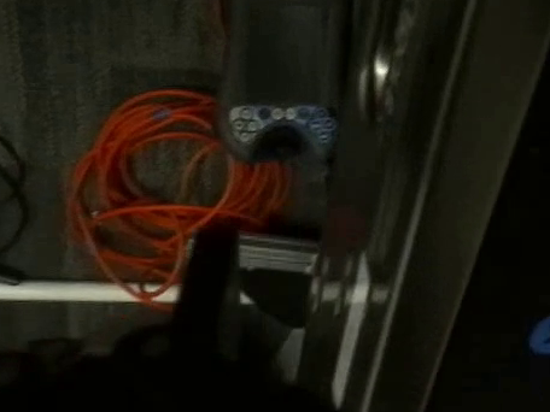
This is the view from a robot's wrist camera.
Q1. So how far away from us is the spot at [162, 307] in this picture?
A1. 60.5 inches, roughly.

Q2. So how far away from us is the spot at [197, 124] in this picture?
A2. 49.9 inches, roughly.

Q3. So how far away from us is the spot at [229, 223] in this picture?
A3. 53.7 inches, roughly.

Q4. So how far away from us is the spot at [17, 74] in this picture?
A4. 47.1 inches, roughly.

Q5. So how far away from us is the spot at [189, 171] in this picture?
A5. 52.6 inches, roughly.

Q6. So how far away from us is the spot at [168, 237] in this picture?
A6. 55.7 inches, roughly.

